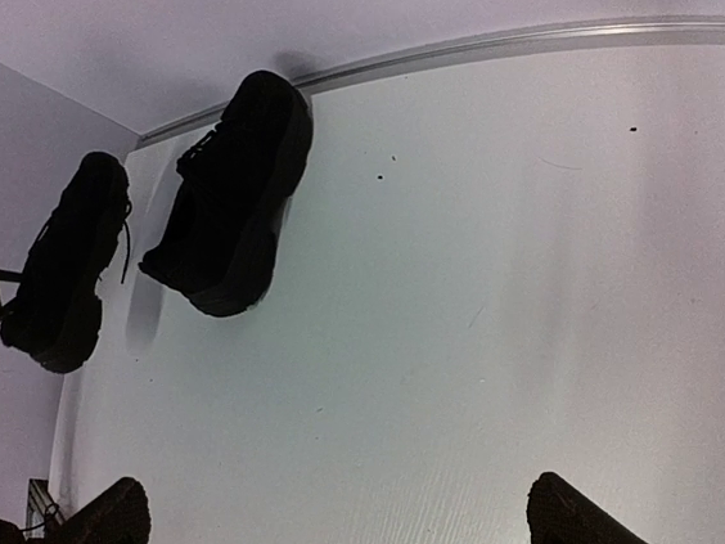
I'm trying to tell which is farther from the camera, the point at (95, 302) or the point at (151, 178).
The point at (151, 178).
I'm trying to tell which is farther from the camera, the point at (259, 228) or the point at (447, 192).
The point at (259, 228).
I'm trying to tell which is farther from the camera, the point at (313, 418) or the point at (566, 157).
The point at (313, 418).
